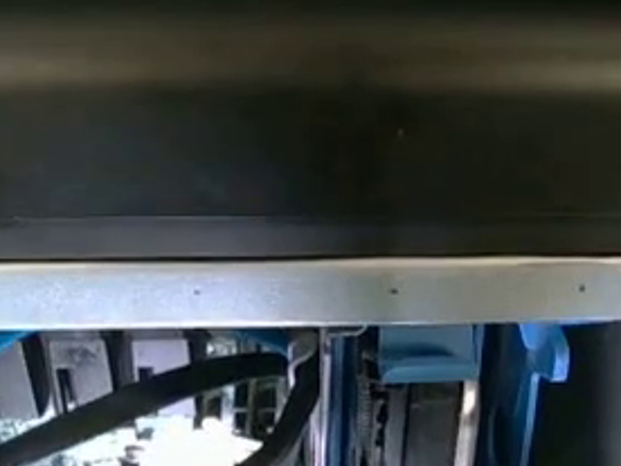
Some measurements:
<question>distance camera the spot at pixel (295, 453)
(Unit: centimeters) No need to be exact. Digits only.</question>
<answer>25</answer>
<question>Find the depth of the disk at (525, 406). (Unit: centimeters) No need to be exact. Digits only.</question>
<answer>19</answer>
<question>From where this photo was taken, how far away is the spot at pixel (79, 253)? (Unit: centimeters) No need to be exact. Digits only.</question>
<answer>12</answer>
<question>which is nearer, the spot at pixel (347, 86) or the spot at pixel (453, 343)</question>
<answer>spot at pixel (347, 86)</answer>
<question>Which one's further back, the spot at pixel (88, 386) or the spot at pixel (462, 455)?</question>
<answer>spot at pixel (88, 386)</answer>
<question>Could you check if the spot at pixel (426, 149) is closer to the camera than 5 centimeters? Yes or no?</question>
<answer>no</answer>
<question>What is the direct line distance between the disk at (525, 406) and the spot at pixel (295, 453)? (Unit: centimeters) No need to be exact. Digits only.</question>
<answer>9</answer>
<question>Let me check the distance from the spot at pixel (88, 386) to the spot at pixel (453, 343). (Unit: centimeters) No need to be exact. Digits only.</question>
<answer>12</answer>
